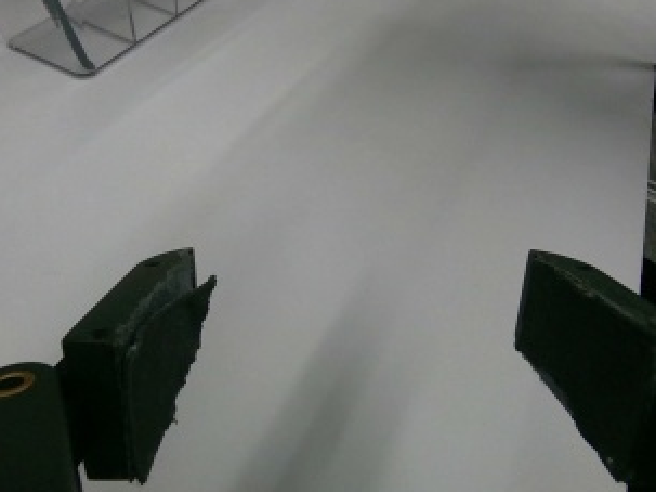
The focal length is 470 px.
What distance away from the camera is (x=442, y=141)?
273 mm

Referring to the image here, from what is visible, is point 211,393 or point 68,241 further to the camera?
point 68,241

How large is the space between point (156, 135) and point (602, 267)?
9.27 inches

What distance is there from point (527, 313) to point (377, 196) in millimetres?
145

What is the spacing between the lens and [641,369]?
0.07 m

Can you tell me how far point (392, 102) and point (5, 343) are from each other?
233 millimetres

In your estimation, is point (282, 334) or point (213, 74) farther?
point (213, 74)

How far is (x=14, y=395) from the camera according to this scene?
0.192ft

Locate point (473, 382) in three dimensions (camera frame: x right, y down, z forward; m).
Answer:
(0.058, 0.055, 0.189)

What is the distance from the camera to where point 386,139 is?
0.27 metres

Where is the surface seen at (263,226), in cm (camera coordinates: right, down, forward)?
(-3.0, -0.9, 21.7)

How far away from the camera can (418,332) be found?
0.649 feet

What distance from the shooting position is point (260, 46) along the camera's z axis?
0.986ft

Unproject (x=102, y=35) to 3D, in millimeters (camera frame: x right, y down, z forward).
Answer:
(-133, -124, 274)

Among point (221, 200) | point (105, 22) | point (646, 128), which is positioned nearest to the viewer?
point (221, 200)

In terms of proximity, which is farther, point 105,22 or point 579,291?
point 105,22

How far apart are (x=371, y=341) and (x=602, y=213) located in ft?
0.53

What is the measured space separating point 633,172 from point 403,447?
0.749ft

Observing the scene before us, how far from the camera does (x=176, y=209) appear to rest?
0.705 ft

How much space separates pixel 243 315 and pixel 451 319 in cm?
8.9

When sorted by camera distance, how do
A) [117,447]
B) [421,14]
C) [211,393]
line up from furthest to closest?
[421,14], [211,393], [117,447]

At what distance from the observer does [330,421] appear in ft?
0.56

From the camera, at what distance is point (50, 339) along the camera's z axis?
6.74 inches
